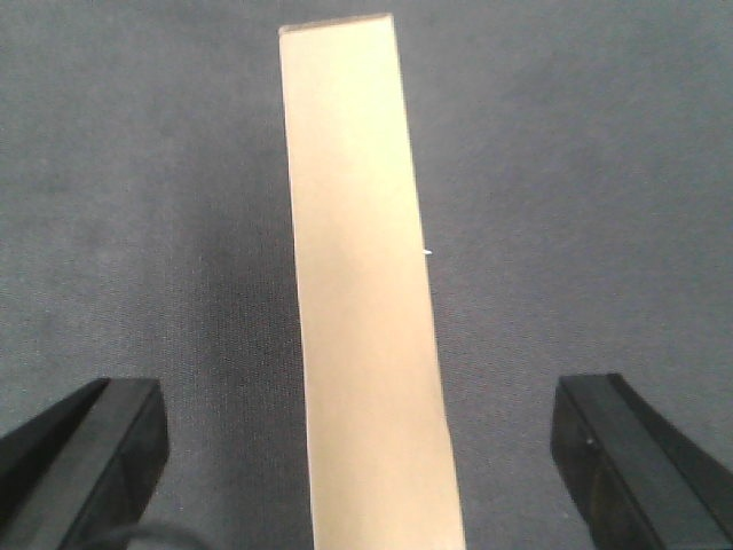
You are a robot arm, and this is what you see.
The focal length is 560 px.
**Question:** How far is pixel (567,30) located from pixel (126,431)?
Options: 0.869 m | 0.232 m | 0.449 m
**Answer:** 0.449 m

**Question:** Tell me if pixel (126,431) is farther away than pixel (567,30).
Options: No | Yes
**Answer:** No

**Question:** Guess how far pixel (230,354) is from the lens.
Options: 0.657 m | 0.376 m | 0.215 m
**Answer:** 0.376 m

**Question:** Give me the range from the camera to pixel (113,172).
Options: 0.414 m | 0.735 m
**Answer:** 0.414 m

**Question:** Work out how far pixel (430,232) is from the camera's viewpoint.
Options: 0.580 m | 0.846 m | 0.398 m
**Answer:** 0.398 m

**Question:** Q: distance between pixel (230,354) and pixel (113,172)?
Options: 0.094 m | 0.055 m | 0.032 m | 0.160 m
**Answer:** 0.160 m

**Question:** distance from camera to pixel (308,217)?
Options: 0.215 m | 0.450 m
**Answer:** 0.215 m

